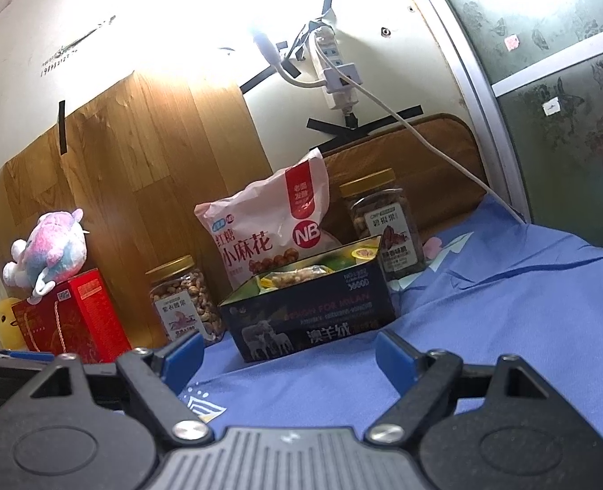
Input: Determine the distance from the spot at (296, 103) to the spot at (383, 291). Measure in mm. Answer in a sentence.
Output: Between the spot at (296, 103) and the spot at (383, 291), the distance is 395 mm.
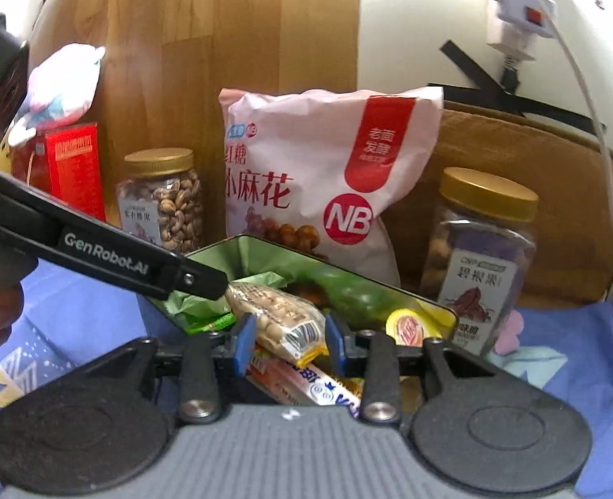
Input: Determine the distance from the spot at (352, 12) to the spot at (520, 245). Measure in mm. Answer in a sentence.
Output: Between the spot at (352, 12) and the spot at (520, 245), the distance is 278 mm.
